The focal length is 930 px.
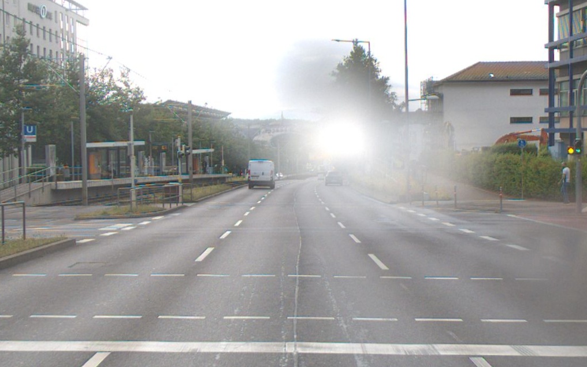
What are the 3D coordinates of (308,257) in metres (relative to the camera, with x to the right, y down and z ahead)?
(0.28, 1.29, 17.17)

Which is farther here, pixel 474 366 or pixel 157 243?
pixel 157 243

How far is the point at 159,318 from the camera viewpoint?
9.93 m

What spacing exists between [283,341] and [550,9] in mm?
52248

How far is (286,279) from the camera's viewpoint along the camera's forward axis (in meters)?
13.5

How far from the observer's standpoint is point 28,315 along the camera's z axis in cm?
1016

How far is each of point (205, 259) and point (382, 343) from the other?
329 inches

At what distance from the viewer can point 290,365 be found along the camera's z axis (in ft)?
24.8

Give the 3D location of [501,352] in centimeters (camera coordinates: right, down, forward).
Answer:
(182, 141, 816)

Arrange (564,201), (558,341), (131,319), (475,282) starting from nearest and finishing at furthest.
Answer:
(558,341)
(131,319)
(475,282)
(564,201)

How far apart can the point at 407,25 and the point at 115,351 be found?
130ft

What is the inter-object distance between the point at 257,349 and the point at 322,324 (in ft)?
5.18

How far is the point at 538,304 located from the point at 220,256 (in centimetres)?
736

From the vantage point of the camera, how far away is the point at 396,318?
1010 centimetres

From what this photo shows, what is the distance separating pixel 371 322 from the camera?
9758 mm

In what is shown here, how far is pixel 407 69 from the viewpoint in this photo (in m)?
46.3

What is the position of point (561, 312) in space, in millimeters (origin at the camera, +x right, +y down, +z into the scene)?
(3024, 1396, 10494)

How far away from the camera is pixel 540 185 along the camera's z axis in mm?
45605

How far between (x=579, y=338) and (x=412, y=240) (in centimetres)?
1274

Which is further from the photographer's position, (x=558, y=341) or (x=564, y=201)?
(x=564, y=201)

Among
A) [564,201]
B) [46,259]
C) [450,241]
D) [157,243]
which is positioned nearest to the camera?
[46,259]

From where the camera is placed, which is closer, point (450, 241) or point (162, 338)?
point (162, 338)

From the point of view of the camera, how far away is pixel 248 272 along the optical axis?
14.4 m
